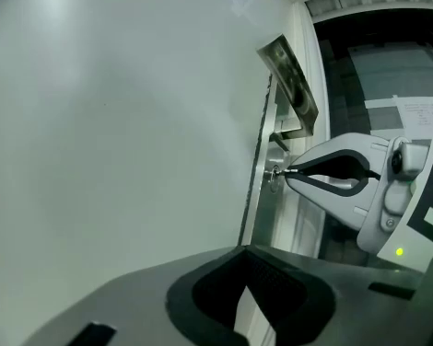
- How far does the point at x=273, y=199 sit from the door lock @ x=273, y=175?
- 1.3 inches
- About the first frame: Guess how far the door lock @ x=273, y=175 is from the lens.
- 6.8 inches
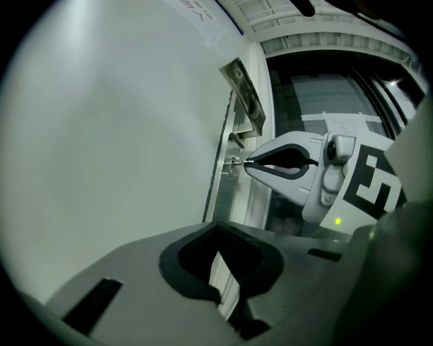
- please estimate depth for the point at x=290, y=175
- 4.5 inches
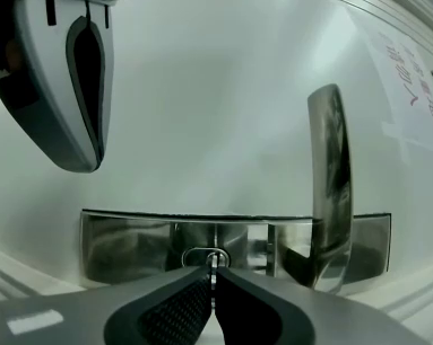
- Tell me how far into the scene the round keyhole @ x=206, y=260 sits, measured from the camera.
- 5.0 inches
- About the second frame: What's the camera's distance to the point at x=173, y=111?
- 4.0 inches
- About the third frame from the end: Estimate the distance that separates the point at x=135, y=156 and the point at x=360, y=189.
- 7.2 inches
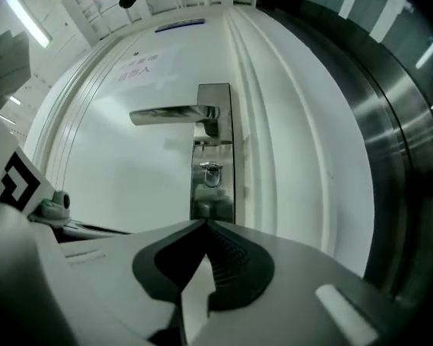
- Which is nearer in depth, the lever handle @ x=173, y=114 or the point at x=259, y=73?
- the lever handle @ x=173, y=114
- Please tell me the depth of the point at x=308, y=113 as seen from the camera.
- 5.8 inches
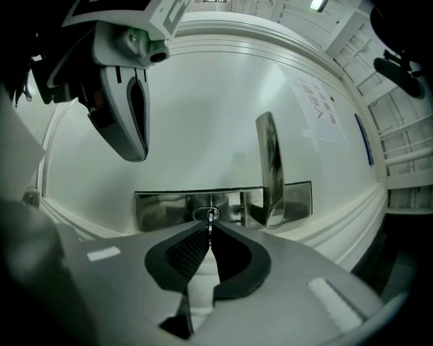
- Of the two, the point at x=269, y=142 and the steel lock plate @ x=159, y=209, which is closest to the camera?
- the point at x=269, y=142
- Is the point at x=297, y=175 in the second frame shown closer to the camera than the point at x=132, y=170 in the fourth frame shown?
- yes
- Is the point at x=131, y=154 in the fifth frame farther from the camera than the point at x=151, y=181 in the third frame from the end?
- no
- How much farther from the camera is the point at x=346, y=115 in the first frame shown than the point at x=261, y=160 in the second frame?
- 9.5 inches
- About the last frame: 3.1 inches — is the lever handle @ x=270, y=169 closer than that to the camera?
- no
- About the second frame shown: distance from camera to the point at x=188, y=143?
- 4.8 inches
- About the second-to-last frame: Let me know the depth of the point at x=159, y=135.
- 8.2 inches
